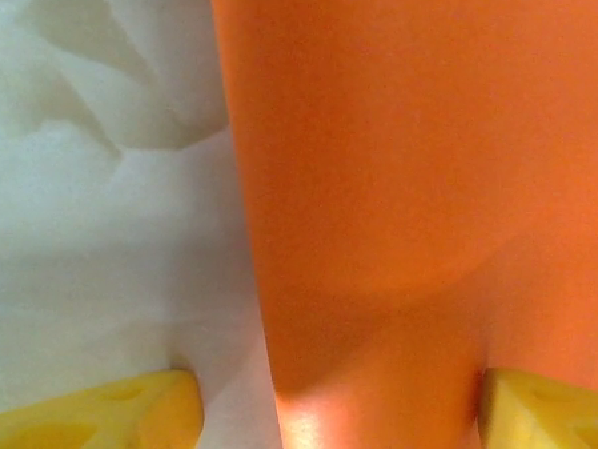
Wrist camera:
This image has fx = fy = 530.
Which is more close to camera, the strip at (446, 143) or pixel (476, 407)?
strip at (446, 143)

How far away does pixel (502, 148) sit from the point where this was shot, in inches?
3.4

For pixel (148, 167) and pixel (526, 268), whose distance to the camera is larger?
pixel (526, 268)

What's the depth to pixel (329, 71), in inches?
2.8

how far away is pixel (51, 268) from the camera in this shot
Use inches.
3.0

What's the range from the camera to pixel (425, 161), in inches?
3.2

